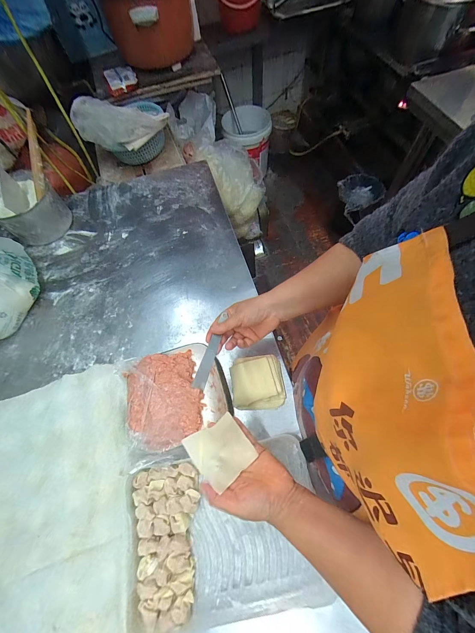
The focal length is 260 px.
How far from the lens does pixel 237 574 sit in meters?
0.400

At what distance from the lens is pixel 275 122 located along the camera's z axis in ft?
5.807

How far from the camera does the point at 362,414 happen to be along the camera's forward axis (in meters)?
0.223

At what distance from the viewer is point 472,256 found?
17.6cm

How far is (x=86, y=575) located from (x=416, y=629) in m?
0.438

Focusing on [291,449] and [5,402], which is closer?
[291,449]

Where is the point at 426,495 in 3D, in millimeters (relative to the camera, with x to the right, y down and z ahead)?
(128, 122, 173)

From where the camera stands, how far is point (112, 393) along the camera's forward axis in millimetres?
511

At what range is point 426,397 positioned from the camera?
184 mm

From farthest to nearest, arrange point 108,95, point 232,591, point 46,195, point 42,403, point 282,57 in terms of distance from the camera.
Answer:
point 282,57, point 108,95, point 46,195, point 42,403, point 232,591

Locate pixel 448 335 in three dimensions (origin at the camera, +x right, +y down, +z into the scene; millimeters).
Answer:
(152, 14, 184)

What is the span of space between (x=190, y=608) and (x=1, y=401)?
501mm

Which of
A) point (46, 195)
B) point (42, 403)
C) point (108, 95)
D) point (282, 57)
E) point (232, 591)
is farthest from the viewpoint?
point (282, 57)

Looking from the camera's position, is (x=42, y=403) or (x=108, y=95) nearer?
(x=42, y=403)

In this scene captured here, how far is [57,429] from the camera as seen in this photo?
1.574 ft

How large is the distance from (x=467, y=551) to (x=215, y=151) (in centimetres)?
105.3

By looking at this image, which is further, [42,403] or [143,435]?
[42,403]

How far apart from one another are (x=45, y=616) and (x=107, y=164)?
3.685ft

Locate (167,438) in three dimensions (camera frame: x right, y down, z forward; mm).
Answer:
(-122, 215, 450)

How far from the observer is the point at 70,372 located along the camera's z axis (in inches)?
21.87

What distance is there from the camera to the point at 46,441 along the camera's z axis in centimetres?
47.2

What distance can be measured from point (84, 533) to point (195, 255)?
58.6 cm

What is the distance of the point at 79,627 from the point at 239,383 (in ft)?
1.347
